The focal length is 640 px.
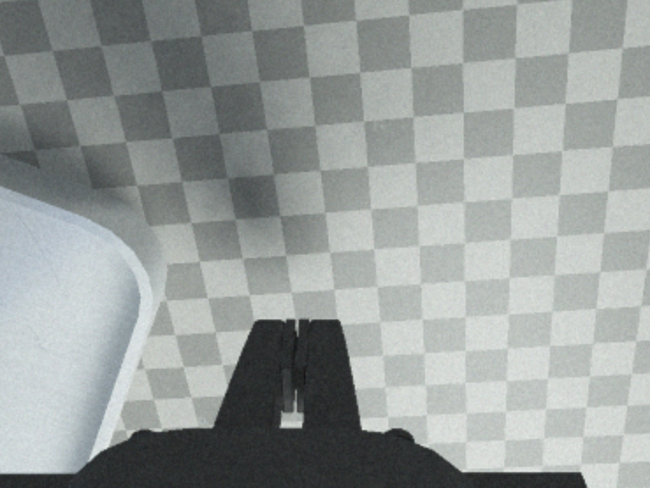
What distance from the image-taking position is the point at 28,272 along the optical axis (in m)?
0.159

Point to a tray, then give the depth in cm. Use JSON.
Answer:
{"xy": [23, 302], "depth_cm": 16.3}

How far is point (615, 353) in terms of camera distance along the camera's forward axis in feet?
0.548

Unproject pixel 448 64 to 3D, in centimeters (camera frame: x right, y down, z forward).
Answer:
(2.6, -3.8, 13.3)

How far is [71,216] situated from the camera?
13.9cm

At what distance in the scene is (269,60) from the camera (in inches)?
5.26

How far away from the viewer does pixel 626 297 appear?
159 millimetres

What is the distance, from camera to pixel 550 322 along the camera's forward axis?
0.535 feet

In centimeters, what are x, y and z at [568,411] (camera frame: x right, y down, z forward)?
(6.7, 4.6, 17.7)

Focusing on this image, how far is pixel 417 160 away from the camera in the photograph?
0.470 ft

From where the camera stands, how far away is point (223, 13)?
129 millimetres
